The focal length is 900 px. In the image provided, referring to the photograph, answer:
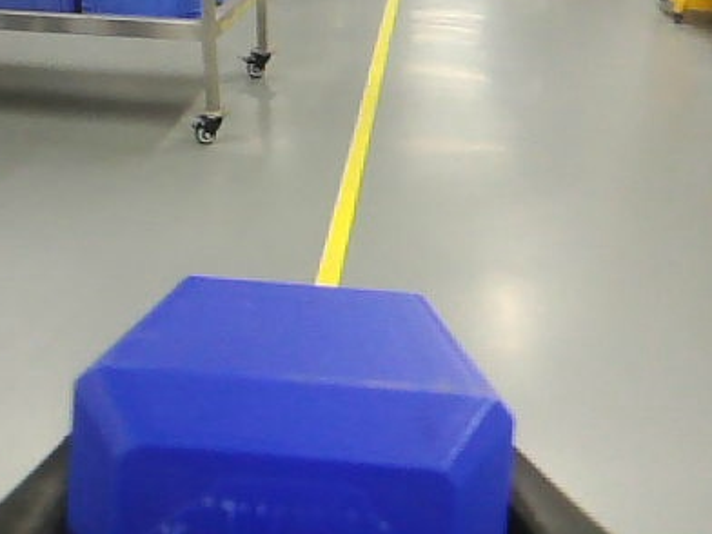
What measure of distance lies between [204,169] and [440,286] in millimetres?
948

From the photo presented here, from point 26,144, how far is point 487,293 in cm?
164.2

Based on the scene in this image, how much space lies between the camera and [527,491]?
0.103 meters

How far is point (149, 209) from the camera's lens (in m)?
2.506

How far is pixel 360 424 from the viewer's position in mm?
86

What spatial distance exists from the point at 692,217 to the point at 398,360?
102.97 inches

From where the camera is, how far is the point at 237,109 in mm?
3236

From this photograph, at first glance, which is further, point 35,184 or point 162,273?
point 35,184

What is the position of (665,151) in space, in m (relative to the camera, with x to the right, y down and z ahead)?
(0.981, -0.367, 2.974)

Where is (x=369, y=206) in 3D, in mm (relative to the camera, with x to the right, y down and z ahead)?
(40, -172, 2566)

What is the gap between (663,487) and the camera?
1.600m

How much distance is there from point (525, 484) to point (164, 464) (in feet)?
0.146

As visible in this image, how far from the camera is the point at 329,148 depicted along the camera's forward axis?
2.943 meters

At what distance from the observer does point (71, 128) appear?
303.9 centimetres

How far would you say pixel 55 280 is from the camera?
2151 mm

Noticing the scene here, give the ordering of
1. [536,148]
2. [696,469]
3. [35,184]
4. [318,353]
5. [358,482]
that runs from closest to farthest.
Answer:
[358,482] → [318,353] → [696,469] → [35,184] → [536,148]

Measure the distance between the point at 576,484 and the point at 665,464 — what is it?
0.183 metres

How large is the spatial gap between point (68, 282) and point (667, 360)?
1363 millimetres

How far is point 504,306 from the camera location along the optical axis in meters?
2.107

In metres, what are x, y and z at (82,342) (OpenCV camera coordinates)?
(-0.591, 0.164, 1.923)

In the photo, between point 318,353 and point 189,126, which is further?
point 189,126

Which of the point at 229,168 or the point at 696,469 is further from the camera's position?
the point at 229,168

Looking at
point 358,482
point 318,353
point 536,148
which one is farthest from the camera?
point 536,148
